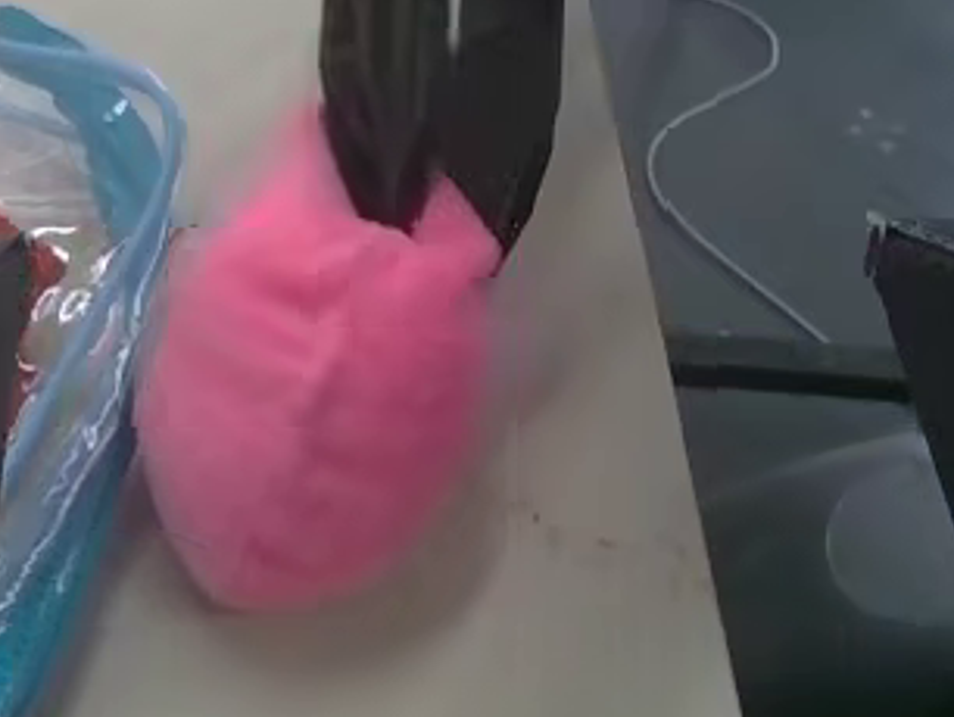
### Set the gripper width for the fuzzy pink plush near (313, 381): how wide is it (cm)? Answer in a sentence.
From the image, the width of the fuzzy pink plush near (313, 381) is estimated at 5.4 cm.

### From this vantage point, how far off is the fuzzy pink plush near (313, 381) (cm)? Answer in a sentence.
In camera coordinates, the fuzzy pink plush near (313, 381) has a depth of 18.8 cm.

